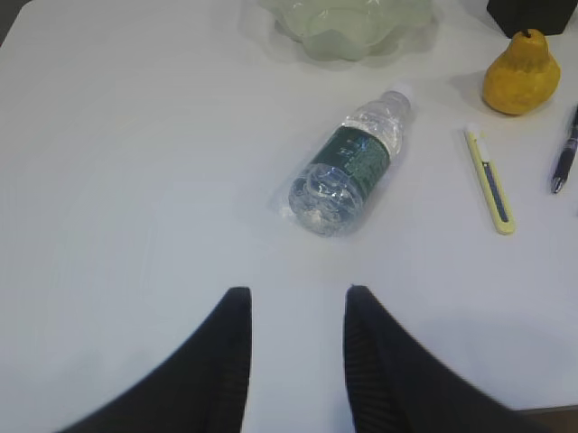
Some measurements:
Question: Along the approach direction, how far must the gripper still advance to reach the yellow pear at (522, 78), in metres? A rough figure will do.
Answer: Something like 0.35 m.

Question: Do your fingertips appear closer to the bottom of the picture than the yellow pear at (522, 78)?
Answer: Yes.

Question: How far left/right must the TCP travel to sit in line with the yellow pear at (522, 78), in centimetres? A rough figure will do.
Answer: 22 cm right or so.

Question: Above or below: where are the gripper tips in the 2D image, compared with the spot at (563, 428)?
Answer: In the 2D image, the gripper tips are above the spot at (563, 428).

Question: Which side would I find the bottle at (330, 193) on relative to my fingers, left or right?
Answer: That's right.

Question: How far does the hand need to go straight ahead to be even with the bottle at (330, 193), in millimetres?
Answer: 233 mm along the approach axis.

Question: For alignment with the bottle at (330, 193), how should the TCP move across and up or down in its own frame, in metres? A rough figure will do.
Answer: Move the gripper 0.03 m right and 0.05 m down.

